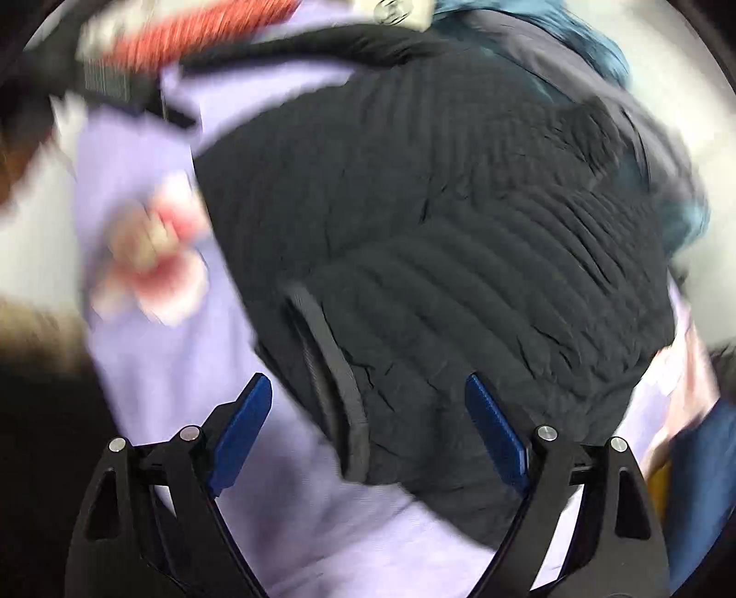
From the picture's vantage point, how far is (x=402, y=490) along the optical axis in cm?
16.7

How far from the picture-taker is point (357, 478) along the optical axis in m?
0.147

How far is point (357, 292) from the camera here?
7.19 inches

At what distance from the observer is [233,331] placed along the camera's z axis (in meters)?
0.192

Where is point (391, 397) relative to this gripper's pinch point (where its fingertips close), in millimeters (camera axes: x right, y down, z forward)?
(14, 21, 29)

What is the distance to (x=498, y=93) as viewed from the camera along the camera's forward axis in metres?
0.322

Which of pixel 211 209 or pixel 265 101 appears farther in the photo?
pixel 265 101

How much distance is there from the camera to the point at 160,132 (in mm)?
256

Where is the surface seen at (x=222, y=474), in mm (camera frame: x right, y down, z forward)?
(-41, 50, 61)

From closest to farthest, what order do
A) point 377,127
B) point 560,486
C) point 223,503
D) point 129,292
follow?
point 560,486 → point 223,503 → point 129,292 → point 377,127

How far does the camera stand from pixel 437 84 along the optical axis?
0.304 m

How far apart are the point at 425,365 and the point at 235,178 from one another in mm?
233

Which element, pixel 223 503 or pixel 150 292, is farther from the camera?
pixel 150 292

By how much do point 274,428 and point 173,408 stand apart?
85 mm

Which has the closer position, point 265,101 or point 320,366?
point 320,366

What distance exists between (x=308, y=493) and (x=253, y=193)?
24.7 cm

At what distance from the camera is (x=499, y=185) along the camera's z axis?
0.827ft

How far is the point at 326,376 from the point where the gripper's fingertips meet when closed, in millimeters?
41

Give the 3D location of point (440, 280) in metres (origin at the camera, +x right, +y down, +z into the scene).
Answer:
(0.049, -0.012, 0.182)

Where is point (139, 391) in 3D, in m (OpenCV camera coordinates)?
(-0.185, 0.076, 0.167)

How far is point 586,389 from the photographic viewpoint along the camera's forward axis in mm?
155

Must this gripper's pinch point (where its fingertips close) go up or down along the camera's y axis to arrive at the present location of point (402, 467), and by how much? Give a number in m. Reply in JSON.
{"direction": "down", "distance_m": 0.067}

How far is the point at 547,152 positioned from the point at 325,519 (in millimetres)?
466

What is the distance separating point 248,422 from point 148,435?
0.544 feet

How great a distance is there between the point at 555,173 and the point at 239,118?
39.5cm

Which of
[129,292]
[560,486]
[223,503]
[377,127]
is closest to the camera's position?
[560,486]

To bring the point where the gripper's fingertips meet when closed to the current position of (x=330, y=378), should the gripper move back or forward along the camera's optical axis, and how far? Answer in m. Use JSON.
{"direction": "forward", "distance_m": 0.029}
